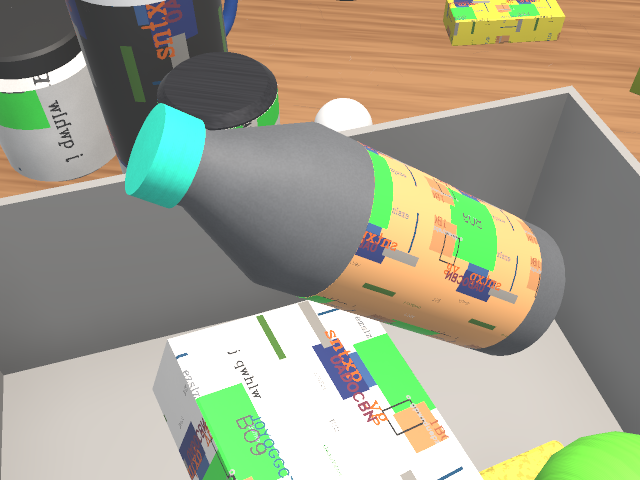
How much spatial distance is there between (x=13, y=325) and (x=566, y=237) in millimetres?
275

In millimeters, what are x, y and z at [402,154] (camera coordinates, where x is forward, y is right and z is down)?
(301, 38, -39)

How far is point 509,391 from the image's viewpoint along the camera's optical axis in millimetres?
333

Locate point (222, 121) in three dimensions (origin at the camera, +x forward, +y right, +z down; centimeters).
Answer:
(27.3, -4.1, -4.9)

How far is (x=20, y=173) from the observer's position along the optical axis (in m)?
0.433

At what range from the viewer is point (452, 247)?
0.229 metres

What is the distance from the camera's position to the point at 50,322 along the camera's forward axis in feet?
1.052

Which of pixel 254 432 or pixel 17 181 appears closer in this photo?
pixel 254 432

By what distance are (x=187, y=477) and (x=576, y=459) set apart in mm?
181

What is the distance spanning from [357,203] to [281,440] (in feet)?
0.268

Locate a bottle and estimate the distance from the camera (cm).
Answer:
(354, 229), 20.8 cm

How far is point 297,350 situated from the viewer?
242 mm

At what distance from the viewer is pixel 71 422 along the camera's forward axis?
12.78 inches

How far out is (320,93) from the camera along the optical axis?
1.626 feet

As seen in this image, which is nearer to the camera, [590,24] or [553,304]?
[553,304]

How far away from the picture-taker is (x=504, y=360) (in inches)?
13.57

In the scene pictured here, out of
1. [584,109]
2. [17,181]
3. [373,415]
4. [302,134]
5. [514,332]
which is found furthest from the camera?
[17,181]

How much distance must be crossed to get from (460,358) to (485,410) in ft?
0.100
